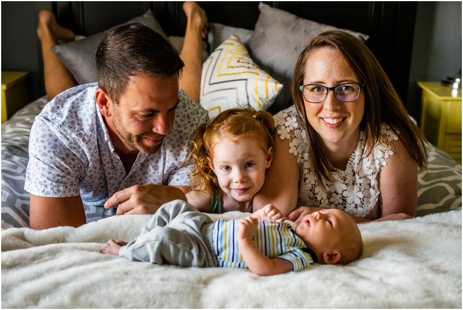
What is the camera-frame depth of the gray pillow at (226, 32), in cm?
277.9
